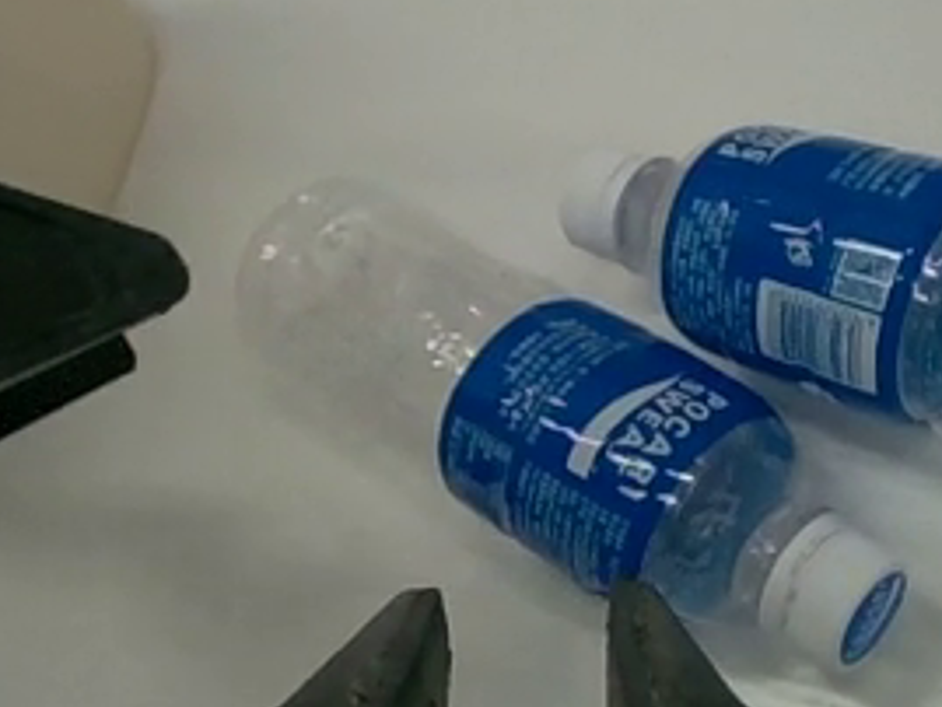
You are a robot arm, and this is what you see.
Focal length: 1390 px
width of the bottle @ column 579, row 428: 6 cm
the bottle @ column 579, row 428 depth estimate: 32 cm
